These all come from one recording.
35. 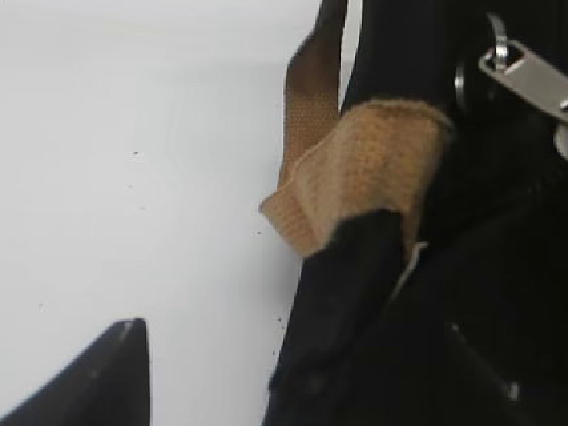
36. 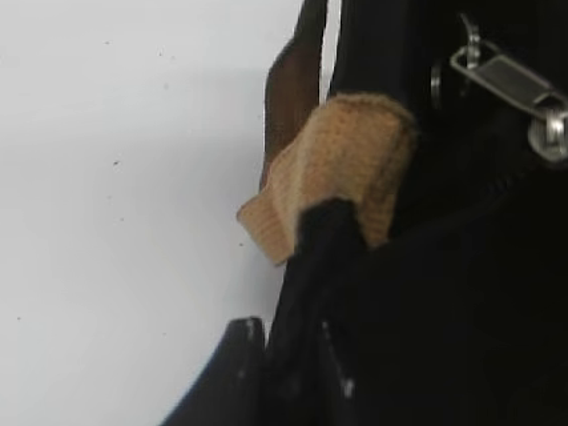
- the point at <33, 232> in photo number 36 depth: 39.4 centimetres.
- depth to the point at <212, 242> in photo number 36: 35.8 centimetres.
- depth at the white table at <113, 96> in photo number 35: 44.9 centimetres.
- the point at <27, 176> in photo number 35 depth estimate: 42.9 centimetres.
